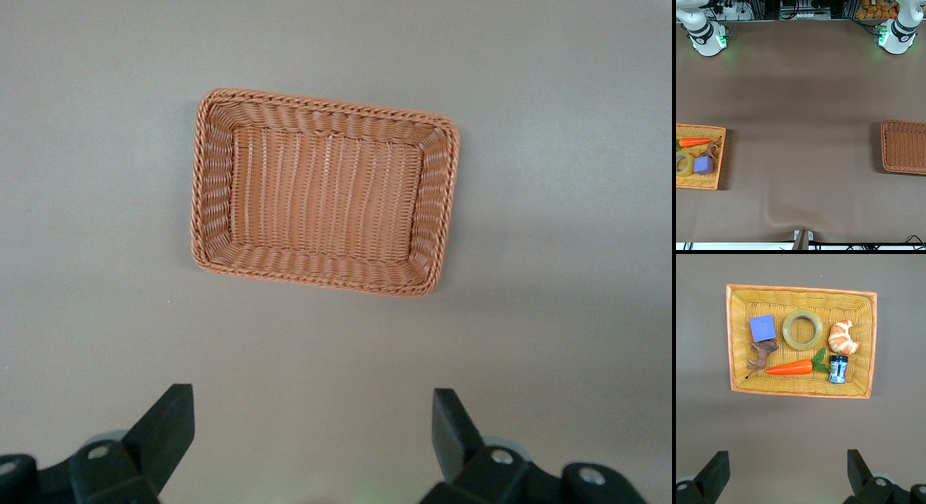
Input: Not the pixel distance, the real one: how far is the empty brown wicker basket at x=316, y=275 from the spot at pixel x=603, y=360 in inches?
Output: 19.0 in
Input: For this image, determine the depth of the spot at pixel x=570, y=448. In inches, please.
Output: 26.4 in
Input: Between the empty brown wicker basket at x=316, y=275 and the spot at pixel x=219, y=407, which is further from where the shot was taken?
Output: the spot at pixel x=219, y=407
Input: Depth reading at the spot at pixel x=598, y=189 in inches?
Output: 23.5 in
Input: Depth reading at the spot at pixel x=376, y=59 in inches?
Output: 22.4 in
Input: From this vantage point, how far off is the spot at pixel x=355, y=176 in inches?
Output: 23.3 in
